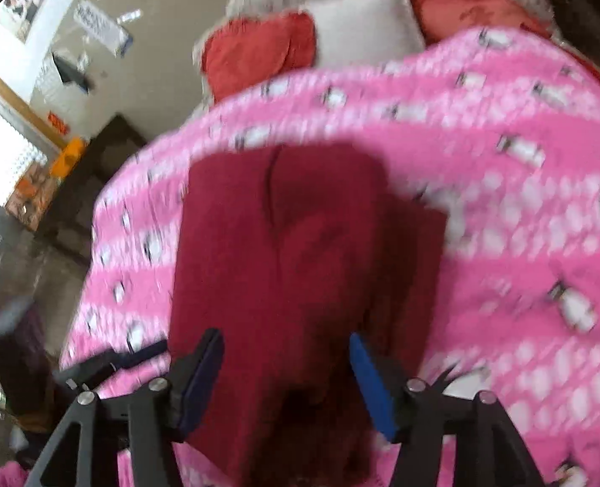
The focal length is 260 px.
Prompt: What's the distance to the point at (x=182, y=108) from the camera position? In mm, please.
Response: 1273 mm

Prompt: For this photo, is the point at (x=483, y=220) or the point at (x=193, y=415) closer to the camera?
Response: the point at (x=193, y=415)

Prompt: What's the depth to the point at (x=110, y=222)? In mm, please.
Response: 437 mm

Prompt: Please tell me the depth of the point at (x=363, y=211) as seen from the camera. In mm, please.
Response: 146 mm

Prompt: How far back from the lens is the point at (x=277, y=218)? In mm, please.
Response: 166 mm

